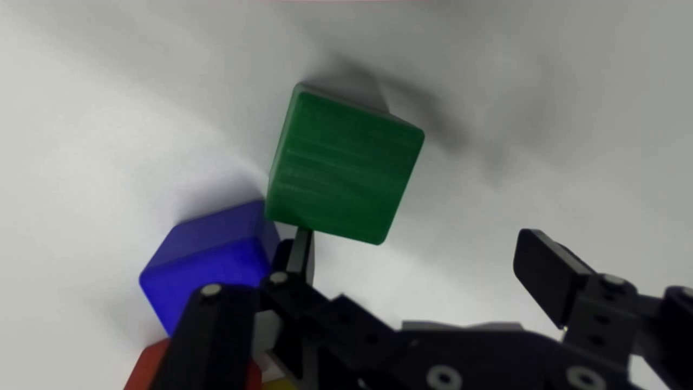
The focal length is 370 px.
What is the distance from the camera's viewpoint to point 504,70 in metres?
0.187

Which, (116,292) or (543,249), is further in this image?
(116,292)

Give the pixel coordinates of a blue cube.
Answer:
(206, 276)

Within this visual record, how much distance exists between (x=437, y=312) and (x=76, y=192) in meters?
0.208

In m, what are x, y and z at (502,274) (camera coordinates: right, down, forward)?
(0.100, 0.049, 0.229)

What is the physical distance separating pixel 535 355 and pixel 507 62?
0.153 m

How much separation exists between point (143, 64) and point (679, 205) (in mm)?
311

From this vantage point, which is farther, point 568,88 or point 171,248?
point 568,88

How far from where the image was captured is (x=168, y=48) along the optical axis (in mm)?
162

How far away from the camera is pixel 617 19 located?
7.35 inches

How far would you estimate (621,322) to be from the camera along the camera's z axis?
8.9 cm

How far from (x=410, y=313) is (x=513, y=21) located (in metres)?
0.170

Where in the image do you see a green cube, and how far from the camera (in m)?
(346, 163), 0.139 m

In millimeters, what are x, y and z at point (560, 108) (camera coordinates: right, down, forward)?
(117, -46, 198)

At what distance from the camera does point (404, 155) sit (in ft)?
0.458

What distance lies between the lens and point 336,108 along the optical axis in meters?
0.132

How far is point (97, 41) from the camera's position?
157mm

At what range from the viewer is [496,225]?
0.216m

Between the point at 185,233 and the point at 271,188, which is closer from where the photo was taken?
the point at 271,188
